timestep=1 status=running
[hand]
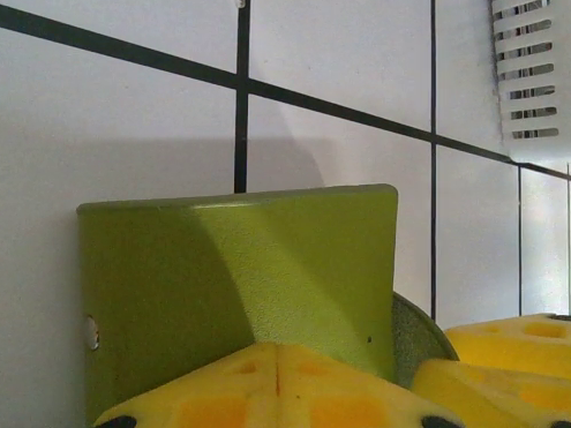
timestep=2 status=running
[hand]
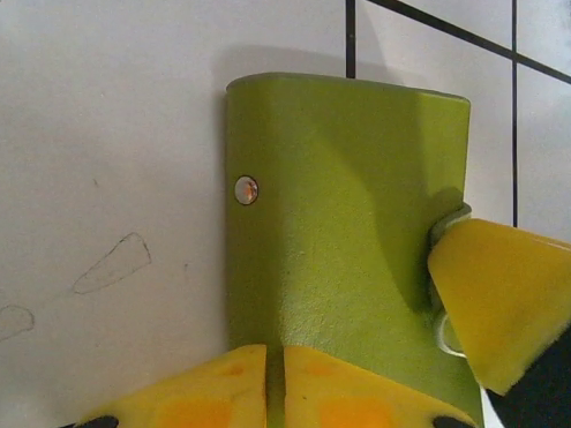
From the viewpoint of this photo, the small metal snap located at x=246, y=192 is nine centimetres away.
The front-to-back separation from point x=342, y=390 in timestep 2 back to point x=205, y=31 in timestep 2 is two centimetres.
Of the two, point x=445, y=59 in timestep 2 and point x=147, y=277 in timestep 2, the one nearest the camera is point x=147, y=277 in timestep 2.
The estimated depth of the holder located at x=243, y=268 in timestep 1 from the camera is nine centimetres.
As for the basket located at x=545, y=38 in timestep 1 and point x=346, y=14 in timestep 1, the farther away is the basket located at x=545, y=38 in timestep 1.
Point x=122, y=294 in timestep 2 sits eight centimetres from the camera.
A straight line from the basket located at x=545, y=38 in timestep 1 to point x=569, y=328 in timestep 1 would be fourteen centimetres long.
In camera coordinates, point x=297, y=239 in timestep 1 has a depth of ten centimetres.
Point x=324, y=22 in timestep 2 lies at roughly twelve centimetres from the camera.
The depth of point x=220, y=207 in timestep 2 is ten centimetres.
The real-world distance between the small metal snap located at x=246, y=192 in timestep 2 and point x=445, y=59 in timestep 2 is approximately ten centimetres.
